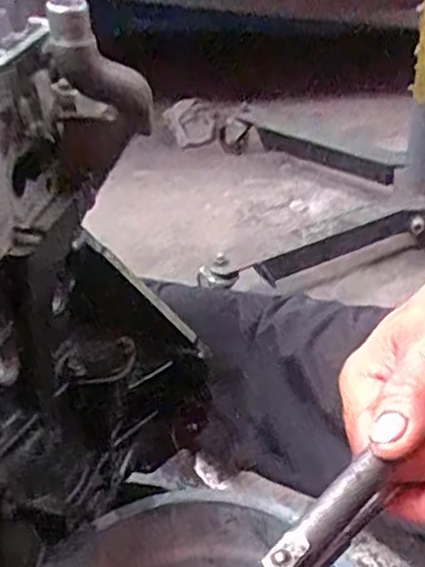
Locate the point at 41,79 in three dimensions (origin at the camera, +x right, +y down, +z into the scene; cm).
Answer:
(-12.9, -15.4, 57.4)

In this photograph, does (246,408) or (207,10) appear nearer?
(246,408)

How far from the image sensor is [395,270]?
1238mm

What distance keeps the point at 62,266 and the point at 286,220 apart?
814 millimetres

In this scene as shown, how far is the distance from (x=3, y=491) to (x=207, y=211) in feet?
3.031

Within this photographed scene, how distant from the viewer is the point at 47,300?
61.5 centimetres

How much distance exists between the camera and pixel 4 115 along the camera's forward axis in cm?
53.5

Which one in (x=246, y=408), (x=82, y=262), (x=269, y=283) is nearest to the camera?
(x=82, y=262)

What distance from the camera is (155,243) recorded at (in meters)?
1.303

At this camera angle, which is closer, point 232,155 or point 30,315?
point 30,315

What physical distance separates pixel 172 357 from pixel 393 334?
1.391ft

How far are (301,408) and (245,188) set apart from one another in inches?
32.79

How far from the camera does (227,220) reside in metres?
1.408

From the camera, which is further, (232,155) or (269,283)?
(232,155)

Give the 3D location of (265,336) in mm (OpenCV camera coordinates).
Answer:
(58, 58, 760)

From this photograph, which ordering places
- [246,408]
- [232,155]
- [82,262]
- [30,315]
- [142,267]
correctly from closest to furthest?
[30,315], [82,262], [246,408], [142,267], [232,155]

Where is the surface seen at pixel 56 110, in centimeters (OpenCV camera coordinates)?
(-12.5, -13.9, 60.8)

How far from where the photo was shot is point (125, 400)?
692mm

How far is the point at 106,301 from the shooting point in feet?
2.222

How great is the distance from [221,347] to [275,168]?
894 millimetres

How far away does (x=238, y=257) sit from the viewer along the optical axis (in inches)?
44.12

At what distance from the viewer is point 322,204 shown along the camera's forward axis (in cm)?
143.2

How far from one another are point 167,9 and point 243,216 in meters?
0.486
